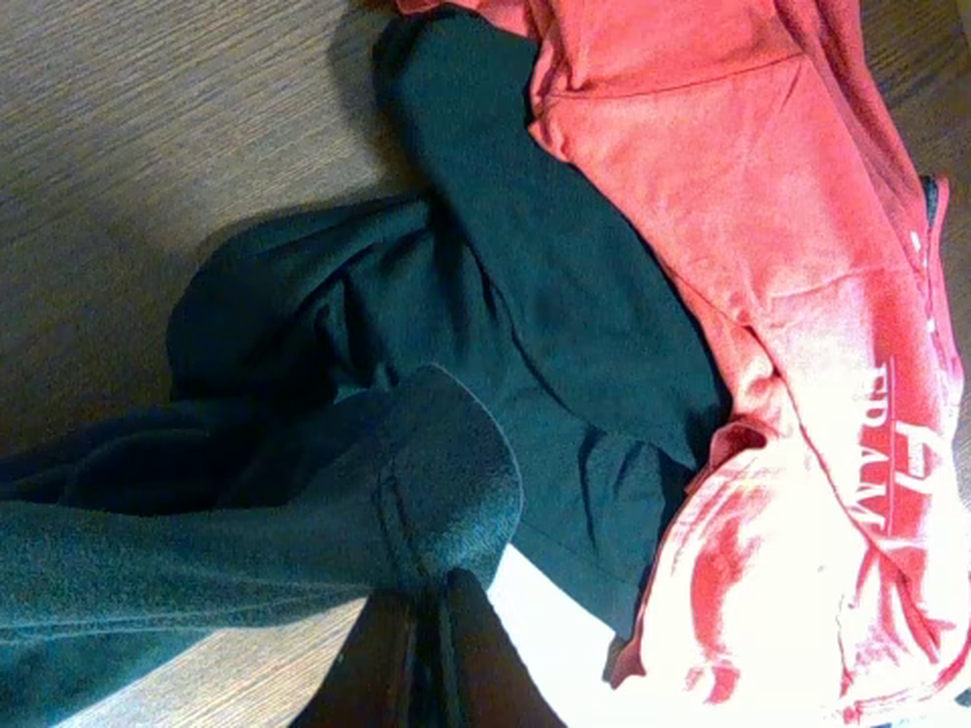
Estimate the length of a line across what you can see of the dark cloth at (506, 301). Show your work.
True size ≈ 22.2 cm
Opposite edges: (337, 210), (725, 419)
Apparent size = √((725 - 337)² + (419 - 210)²) = 441 px
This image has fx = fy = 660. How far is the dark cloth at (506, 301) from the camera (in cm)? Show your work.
Distance from the camera = focal length · true size / apparent size = 660 · 22.2 / 441 = 33.2 cm
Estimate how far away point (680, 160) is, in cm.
31.5
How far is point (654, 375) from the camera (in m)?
0.33
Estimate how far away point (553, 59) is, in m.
0.30
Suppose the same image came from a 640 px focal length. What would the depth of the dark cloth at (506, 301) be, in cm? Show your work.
Distance from the camera = focal length · true size / apparent size = 640 · 22.2 / 441 = 32.2 cm
